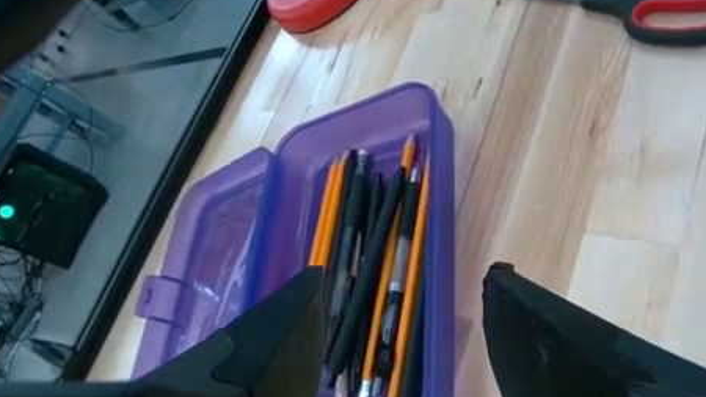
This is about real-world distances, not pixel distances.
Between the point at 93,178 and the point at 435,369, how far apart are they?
2.866m

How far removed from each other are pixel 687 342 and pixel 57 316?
2.763 m

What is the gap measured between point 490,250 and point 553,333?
0.220 meters

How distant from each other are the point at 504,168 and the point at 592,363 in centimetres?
25.3

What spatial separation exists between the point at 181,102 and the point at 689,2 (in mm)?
2677

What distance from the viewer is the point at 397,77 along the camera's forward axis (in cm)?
40.5

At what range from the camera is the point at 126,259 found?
499mm

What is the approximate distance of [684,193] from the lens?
23.9cm

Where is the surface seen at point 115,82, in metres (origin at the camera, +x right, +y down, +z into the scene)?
(-1.611, -0.787, 3.455)

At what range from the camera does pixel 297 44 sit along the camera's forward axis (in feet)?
1.725

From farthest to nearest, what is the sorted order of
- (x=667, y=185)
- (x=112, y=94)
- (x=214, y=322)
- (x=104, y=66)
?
(x=104, y=66)
(x=112, y=94)
(x=214, y=322)
(x=667, y=185)

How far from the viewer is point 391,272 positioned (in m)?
0.306

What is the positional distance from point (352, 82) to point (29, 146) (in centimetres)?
260.9

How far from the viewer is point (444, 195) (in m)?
0.305

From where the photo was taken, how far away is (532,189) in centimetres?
28.8

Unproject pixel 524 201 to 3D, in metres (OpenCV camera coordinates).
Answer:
(0.098, 0.002, 0.288)

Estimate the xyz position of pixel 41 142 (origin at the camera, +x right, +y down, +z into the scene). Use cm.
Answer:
(-177.7, -32.2, 290.3)

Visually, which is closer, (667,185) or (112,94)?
(667,185)

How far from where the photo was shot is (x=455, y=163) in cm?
33.0

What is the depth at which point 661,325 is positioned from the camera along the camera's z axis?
0.220 m

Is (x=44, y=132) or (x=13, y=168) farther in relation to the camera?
(x=44, y=132)

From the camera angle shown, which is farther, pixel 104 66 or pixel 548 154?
pixel 104 66

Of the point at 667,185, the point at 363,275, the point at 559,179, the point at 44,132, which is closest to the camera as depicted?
the point at 667,185
